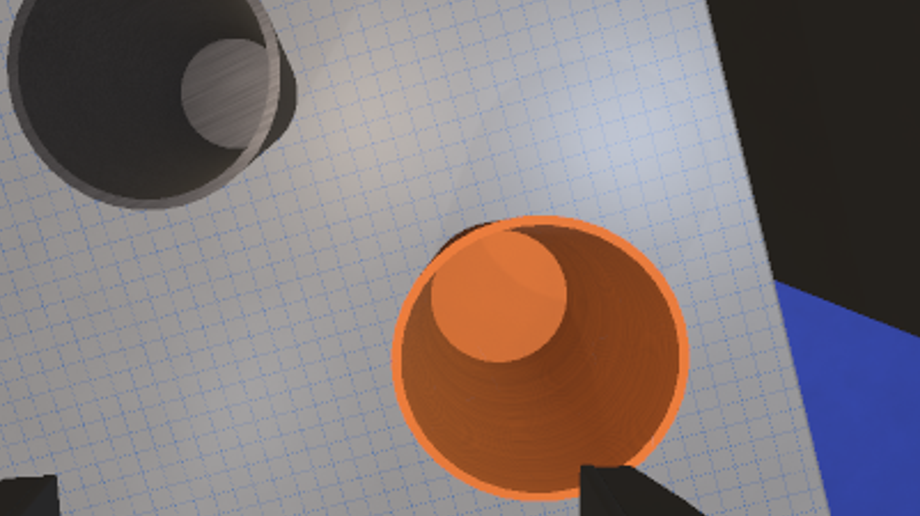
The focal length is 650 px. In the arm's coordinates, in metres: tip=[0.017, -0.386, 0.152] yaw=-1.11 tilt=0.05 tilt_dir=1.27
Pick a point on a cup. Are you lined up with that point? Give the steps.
Cup: at (538, 356)
Where the gripper would land: (365, 275)
Offset right in the image ≈ 0.073 m
Offset up in the image ≈ -0.034 m
Image right, in the arm's axes = (cos(yaw), sin(yaw)) = (cos(-1.11), sin(-1.11)) = (0.445, -0.896)
Image up, in the arm's axes = (-sin(yaw), cos(yaw)) = (0.896, 0.445)
Move = offset right × image right + offset up × image up = 0.073 × (0.445, -0.896) + (-0.034) × (0.896, 0.445) = (0.002, -0.081) m
Goal = tip + move = (0.017, -0.386) + (0.002, -0.081) = (0.019, -0.467) m
Distance to move = √(0.002² + (-0.081)²) = 0.081 m
Lined up (within 0.02 m)? 0.081 ≥ 0.02, so no
